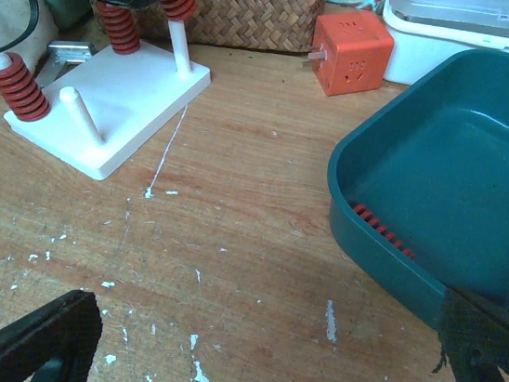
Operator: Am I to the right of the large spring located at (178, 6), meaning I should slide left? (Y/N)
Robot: Y.
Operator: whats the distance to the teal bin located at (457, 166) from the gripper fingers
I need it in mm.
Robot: 284 mm.
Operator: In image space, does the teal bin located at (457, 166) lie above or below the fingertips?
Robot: Above.
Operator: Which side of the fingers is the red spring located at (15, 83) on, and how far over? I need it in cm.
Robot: Left: 20.8 cm.
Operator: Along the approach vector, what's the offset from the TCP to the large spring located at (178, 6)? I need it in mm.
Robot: 268 mm.
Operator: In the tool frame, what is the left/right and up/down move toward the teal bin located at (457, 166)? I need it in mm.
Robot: Right: 166 mm, down: 60 mm.
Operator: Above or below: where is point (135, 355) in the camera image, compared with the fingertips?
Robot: Below.
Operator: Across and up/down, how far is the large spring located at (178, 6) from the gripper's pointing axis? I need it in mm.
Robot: Left: 80 mm, up: 67 mm.
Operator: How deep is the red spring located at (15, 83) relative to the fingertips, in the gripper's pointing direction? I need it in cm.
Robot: 22.0 cm.
